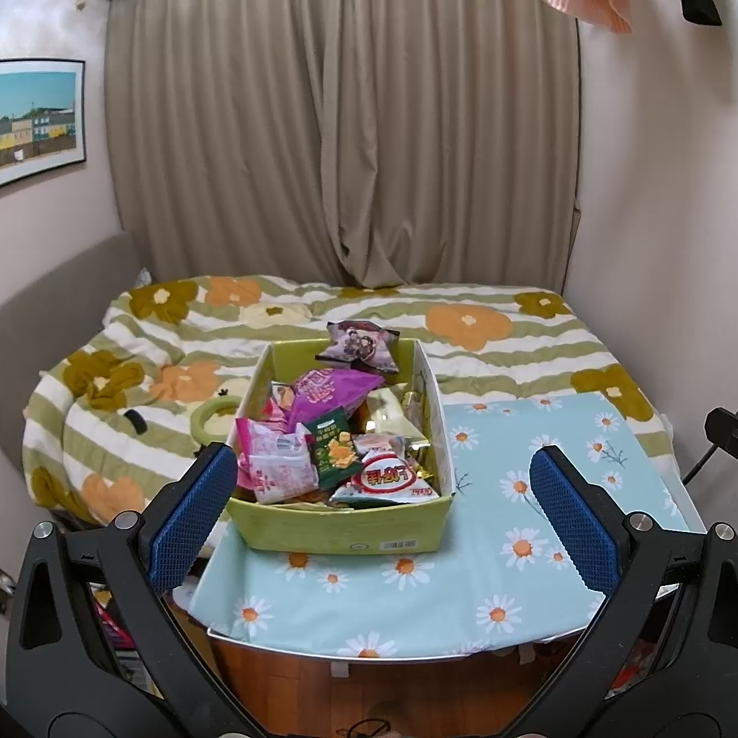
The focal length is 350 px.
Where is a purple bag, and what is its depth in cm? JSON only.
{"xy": [323, 390], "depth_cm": 42.4}
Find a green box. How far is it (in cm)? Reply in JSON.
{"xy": [402, 529], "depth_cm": 33.1}
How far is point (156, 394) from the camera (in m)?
0.88
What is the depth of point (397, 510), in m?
0.31
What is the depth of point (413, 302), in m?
1.28
